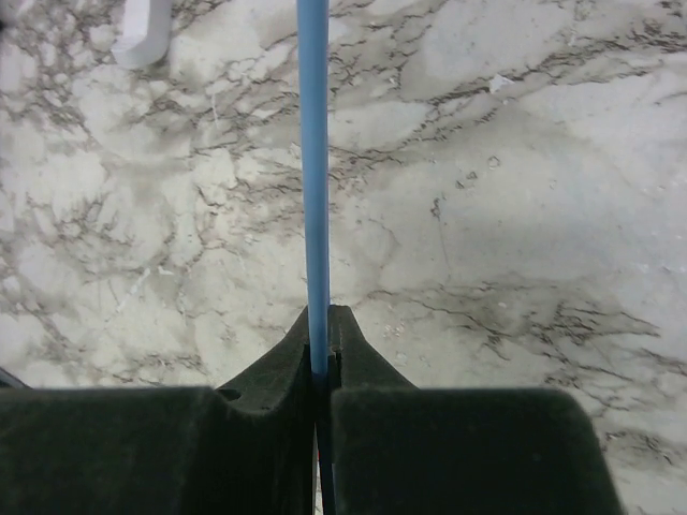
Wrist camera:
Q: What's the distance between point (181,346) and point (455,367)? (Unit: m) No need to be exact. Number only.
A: 0.22
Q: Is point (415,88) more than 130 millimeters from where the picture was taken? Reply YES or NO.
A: YES
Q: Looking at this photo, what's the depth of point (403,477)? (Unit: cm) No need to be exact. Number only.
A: 3
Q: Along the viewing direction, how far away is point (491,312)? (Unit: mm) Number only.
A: 208
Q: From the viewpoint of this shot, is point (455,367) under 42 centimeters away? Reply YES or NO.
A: YES
